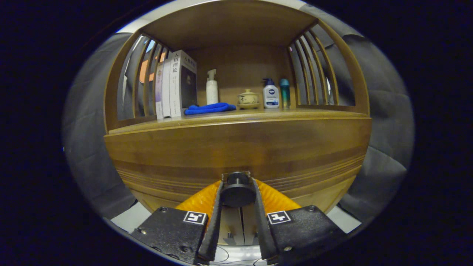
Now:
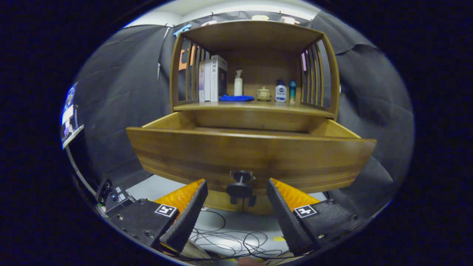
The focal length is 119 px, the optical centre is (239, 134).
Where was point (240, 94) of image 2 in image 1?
[215, 102]
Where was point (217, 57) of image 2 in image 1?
[180, 53]
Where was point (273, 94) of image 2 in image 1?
[261, 98]
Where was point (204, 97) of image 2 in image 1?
[163, 111]
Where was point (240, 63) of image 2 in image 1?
[213, 62]
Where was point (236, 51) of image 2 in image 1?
[207, 48]
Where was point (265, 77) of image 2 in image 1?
[247, 78]
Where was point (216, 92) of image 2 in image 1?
[179, 103]
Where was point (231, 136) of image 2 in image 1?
moved
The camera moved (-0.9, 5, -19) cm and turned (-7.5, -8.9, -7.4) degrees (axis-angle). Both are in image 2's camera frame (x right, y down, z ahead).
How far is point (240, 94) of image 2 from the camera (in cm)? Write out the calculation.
Same point in image 1: (215, 102)
Lens distortion: too large to triangulate
Depth ≈ 59.3 cm
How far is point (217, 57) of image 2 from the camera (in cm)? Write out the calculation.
Same point in image 1: (180, 53)
Lens distortion: too large to triangulate
Depth ≈ 42.9 cm
